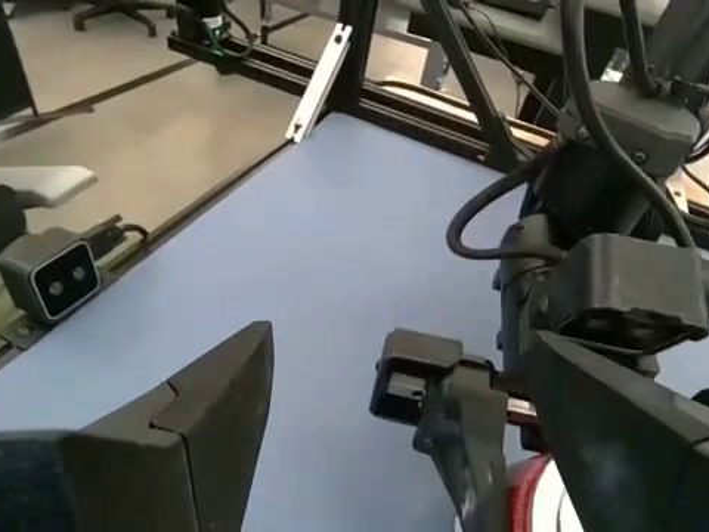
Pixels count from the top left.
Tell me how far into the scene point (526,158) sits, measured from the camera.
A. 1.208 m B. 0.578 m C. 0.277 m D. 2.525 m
B. 0.578 m
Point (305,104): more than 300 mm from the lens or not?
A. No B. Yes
B. Yes
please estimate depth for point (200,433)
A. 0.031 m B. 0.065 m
B. 0.065 m
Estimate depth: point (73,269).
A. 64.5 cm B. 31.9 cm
B. 31.9 cm
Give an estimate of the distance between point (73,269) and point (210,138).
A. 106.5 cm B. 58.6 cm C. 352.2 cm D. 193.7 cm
D. 193.7 cm
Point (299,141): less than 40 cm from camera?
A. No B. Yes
A. No
